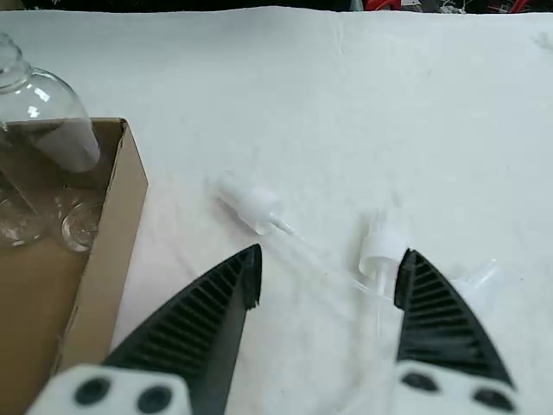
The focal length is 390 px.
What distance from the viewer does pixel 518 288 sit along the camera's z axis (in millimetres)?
201

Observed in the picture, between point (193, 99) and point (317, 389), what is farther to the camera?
point (193, 99)

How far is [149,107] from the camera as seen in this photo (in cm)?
27.5

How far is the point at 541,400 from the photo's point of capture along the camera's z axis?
0.17m

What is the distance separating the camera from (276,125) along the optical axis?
0.870ft

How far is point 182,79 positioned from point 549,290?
10.46 inches

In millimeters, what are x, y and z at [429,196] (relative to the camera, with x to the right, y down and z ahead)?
(93, -3, 233)

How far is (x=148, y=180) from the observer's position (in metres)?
0.24

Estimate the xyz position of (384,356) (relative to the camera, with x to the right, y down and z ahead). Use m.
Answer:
(0.052, 0.071, 0.181)

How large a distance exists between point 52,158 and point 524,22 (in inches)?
14.84

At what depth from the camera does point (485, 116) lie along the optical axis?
0.27 meters

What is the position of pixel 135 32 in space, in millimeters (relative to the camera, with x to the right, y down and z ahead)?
(-114, -142, 328)

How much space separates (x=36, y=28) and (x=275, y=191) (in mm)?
267

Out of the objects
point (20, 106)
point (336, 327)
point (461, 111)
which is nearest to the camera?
point (20, 106)

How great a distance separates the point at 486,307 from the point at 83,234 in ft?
0.68

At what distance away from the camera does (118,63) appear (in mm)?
304

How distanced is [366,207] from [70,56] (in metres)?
0.26

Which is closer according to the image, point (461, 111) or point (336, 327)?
point (336, 327)

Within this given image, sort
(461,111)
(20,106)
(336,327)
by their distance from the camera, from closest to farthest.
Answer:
1. (20,106)
2. (336,327)
3. (461,111)

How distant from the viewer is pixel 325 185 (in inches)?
9.31

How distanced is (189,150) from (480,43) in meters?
0.25

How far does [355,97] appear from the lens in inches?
11.08

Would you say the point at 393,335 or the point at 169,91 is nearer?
the point at 393,335
